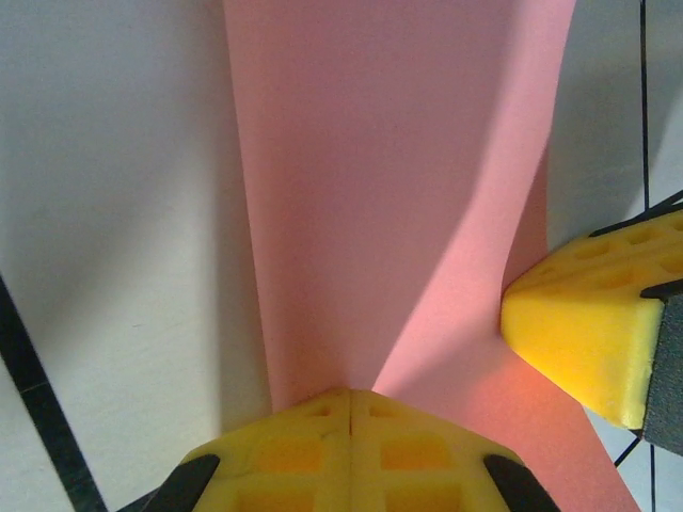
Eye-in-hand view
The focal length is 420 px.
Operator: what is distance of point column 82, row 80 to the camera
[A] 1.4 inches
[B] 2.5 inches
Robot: [B]
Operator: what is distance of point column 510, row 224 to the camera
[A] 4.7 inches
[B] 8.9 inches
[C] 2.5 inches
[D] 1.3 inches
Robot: [A]
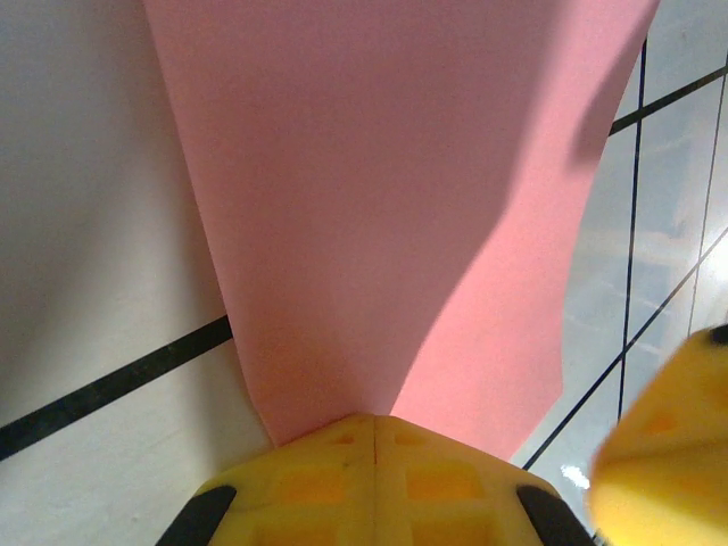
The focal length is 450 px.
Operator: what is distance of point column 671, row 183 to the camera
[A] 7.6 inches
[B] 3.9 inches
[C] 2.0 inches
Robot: [A]
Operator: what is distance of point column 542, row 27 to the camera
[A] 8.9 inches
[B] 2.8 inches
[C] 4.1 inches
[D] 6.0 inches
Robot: [C]
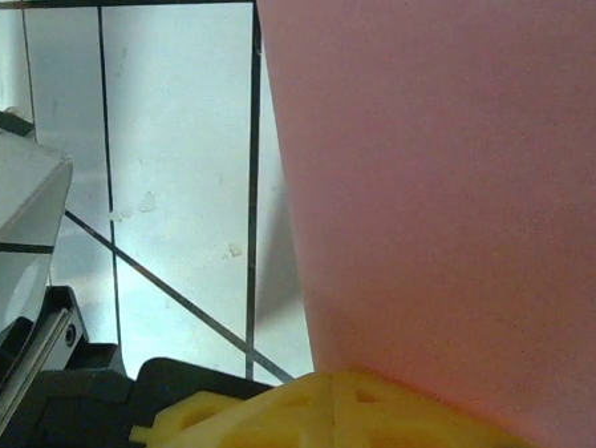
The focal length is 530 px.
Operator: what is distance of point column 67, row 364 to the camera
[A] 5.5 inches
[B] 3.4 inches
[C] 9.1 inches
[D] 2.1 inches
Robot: [A]
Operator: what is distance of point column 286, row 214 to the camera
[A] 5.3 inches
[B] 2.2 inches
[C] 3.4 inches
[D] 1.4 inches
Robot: [A]
